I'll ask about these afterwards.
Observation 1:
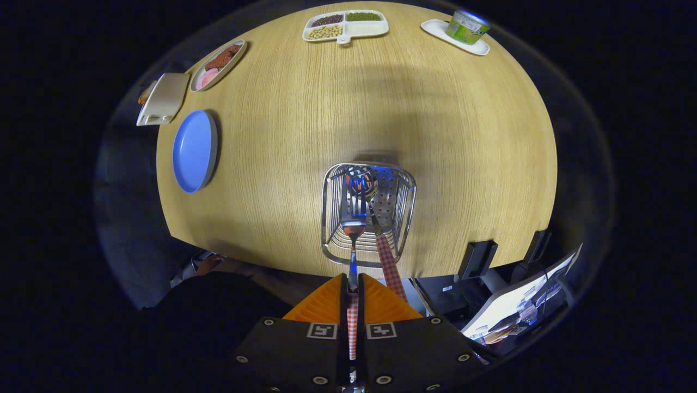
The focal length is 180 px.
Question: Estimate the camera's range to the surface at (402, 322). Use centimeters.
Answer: about 6.5 centimetres

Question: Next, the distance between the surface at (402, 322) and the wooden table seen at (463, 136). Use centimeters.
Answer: about 24.7 centimetres

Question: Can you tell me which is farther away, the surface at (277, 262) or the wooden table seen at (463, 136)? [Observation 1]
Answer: the surface at (277, 262)

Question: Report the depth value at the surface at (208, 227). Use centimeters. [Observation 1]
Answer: about 32.1 centimetres

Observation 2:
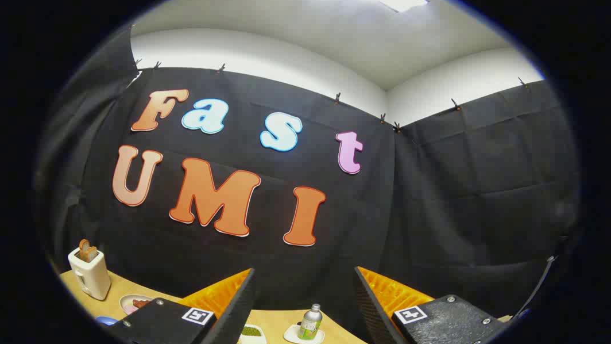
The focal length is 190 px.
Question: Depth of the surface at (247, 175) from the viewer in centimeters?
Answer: about 77.7 centimetres

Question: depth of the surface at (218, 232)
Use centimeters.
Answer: about 67.4 centimetres

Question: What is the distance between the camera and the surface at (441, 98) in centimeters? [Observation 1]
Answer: about 18.3 centimetres

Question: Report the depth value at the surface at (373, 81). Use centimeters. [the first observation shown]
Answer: about 19.2 centimetres

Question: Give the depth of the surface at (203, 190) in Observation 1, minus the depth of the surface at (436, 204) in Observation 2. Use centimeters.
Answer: -46.6 centimetres

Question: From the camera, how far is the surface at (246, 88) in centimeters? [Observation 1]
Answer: about 21.9 centimetres

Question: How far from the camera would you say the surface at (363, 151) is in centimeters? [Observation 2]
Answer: about 104.4 centimetres

